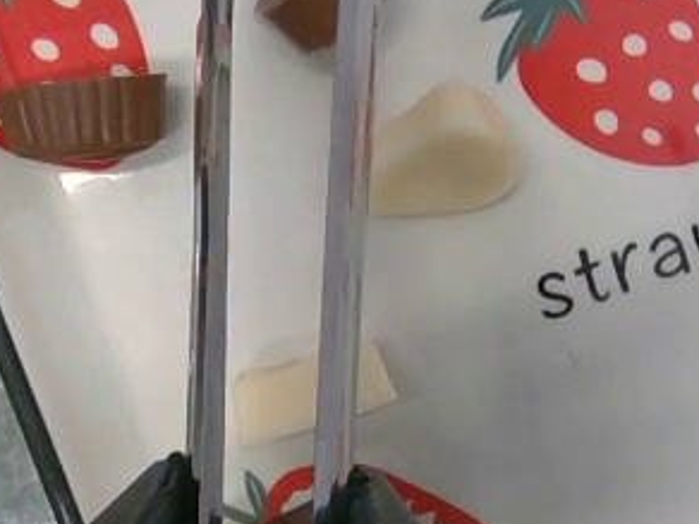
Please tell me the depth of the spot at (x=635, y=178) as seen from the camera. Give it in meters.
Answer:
About 0.233 metres from the camera.
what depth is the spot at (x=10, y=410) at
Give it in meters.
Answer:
0.217 metres from the camera.
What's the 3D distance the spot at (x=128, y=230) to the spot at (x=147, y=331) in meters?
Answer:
Close to 0.024 metres.
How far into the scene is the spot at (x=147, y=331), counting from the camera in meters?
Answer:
I'd say 0.218 metres.
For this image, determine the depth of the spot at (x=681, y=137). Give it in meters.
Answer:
The spot at (x=681, y=137) sits about 0.234 metres away.
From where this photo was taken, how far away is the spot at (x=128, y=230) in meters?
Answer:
The spot at (x=128, y=230) sits about 0.218 metres away.
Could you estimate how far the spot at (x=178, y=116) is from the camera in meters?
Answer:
Its depth is about 0.220 metres.
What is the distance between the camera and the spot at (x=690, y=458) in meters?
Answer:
The depth is 0.232 metres.
